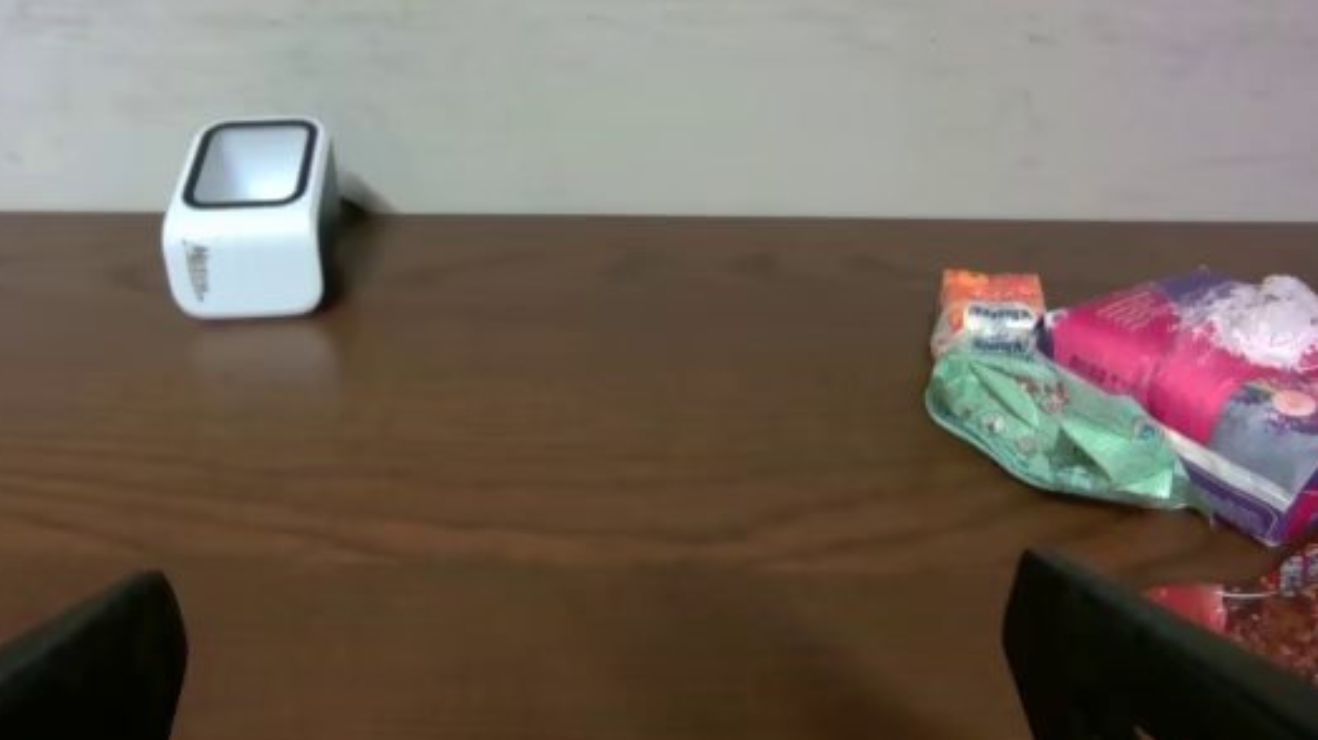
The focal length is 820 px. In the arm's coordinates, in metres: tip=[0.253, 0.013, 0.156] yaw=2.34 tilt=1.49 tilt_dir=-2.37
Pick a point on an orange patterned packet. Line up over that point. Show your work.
Orange patterned packet: pixel (992, 303)
Where the gripper would land: below the image
Error right in the image ≈ 0.217 m
Error up in the image ≈ 0.325 m
Image right, in the arm's axes = (cos(yaw), sin(yaw)) = (cos(2.34), sin(2.34)) = (-0.696, 0.718)
Image up, in the arm's axes = (-sin(yaw), cos(yaw)) = (-0.718, -0.696)
Move = error right × image right + error up × image up = 0.217 × (-0.696, 0.718) + 0.325 × (-0.718, -0.696) = (-0.384, -0.070) m
Target = tip + move = (0.253, 0.013) + (-0.384, -0.070) = (-0.131, -0.057) m
Distance to move = √((-0.384)² + (-0.070)²) = 0.390 m
Lined up to begin with (within 0.02 m)? 0.390 ≥ 0.02, so no
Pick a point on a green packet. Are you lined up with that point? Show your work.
Green packet: pixel (1075, 439)
Where the gripper would land: below the image
Error right in the image ≈ 0.195 m
Error up in the image ≈ 0.200 m
Image right, in the arm's axes = (cos(yaw), sin(yaw)) = (cos(2.34), sin(2.34)) = (-0.696, 0.718)
Image up, in the arm's axes = (-sin(yaw), cos(yaw)) = (-0.718, -0.696)
Move = error right × image right + error up × image up = 0.195 × (-0.696, 0.718) + 0.200 × (-0.718, -0.696) = (-0.279, 0.001) m
Target = tip + move = (0.253, 0.013) + (-0.279, 0.001) = (-0.026, 0.014) m
Distance to move = √((-0.279)² + 0.001²) = 0.279 m
Lined up (within 0.02 m)? 0.279 ≥ 0.02, so no
